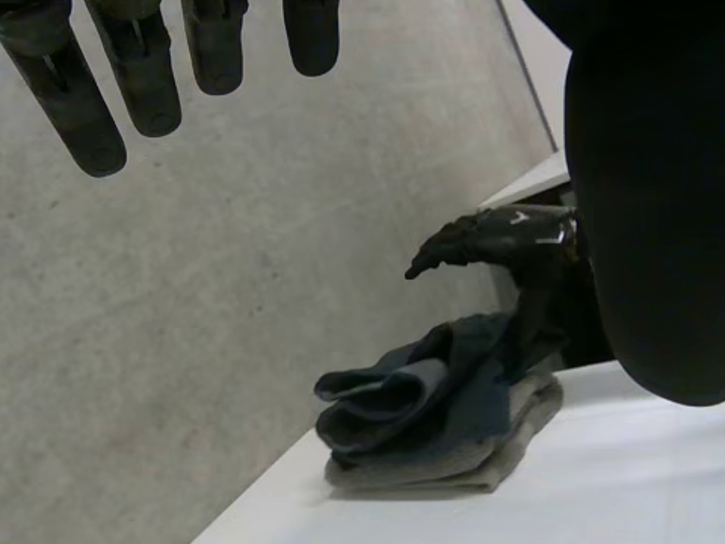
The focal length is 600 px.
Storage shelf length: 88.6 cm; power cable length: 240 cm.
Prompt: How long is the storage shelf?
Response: The storage shelf is 88.6 cm long.

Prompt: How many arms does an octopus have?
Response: An octopus has eight arms.

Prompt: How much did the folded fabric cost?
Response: The photo doesn't show what the fabric cost, so I can't tell.

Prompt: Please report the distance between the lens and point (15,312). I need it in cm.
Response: 62.6

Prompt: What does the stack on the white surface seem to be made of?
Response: It seems to be made of soft woven or knitted fabric.

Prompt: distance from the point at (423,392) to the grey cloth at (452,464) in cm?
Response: 7.4

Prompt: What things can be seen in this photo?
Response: There are folded blue and grey cloths on a white surface, black robotic hands and a plain grey surface behind them.

